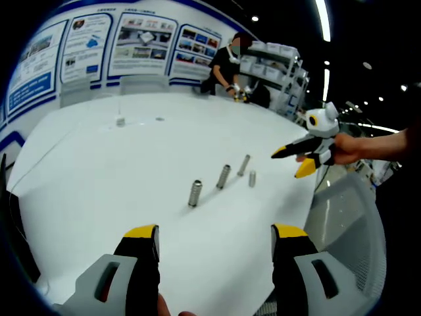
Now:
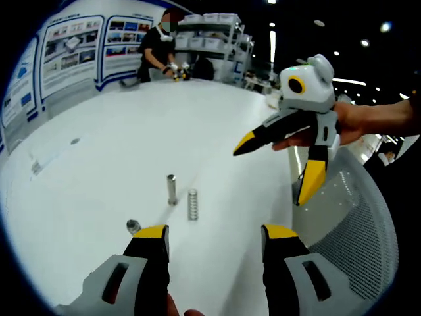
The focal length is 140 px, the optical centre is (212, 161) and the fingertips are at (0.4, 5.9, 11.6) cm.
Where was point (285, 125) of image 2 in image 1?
[305, 145]
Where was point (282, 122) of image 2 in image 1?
[304, 143]
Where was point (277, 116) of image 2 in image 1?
[302, 139]
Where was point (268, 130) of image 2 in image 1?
[294, 146]
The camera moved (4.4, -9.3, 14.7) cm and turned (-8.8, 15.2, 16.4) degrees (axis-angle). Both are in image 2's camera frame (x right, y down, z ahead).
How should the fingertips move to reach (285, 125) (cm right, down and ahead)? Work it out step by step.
Same point in image 1: (305, 145)
Lens distortion: too large to triangulate
Estimated depth ≈ 19.1 cm
Right of the camera ≈ 11.2 cm
Down from the camera ≈ -5.5 cm
Offset = (right, down, depth) − fingertips = (11.2, -5.5, 19.1) − (0.4, 5.9, 11.6) = (10.8, -11.4, 7.5) cm
Between the fingers? no
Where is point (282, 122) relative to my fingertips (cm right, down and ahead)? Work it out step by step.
Same point in image 1: (304, 143)
Lens distortion: too large to triangulate
Estimated depth ≈ 19.2 cm
Right of the camera ≈ 10.8 cm
Down from the camera ≈ -5.9 cm
Offset = (right, down, depth) − fingertips = (10.8, -5.9, 19.2) − (0.4, 5.9, 11.6) = (10.4, -11.8, 7.6) cm
Between the fingers? no
